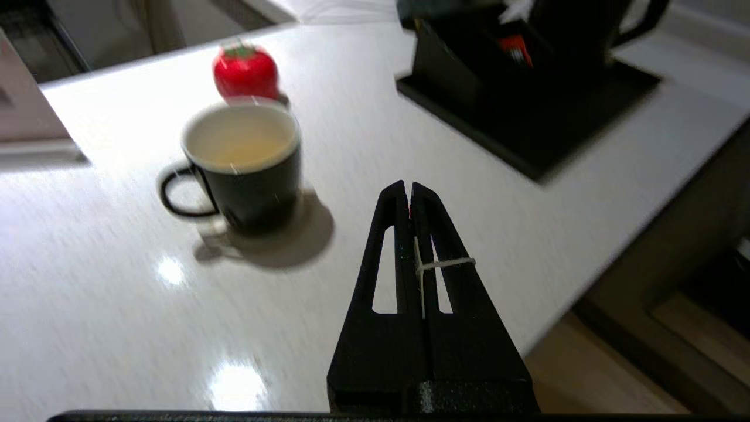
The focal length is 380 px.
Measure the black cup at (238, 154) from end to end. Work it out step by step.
Physical size ~ 10.9 cm
Opposite edges: (222, 214), (255, 97)
Size in the image = sqrt((255 - 222)**2 + (214 - 97)**2) = 122 px
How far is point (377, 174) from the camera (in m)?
0.431
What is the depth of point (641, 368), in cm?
117.3
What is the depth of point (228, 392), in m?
0.268
